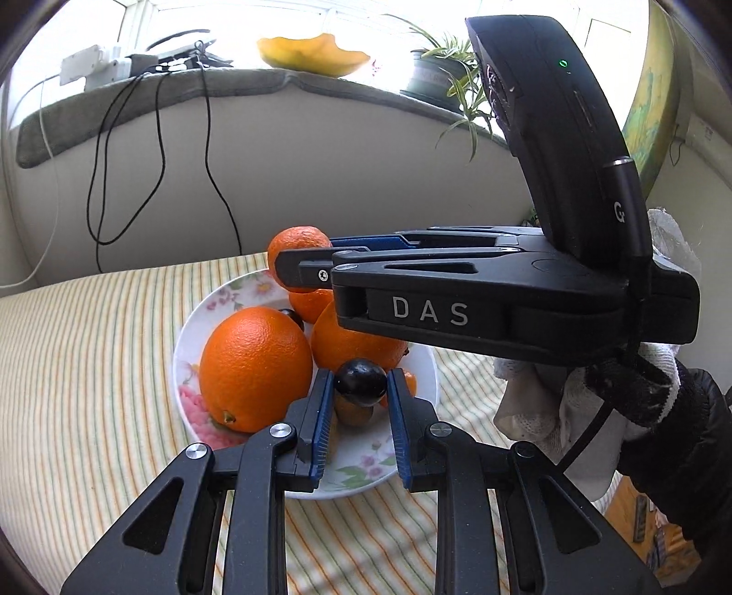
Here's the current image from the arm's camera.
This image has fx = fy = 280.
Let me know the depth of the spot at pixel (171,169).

27.3 cm

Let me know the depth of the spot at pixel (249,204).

37.3 cm

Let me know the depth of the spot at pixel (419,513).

13.8 cm

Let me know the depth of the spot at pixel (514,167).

54.5 cm

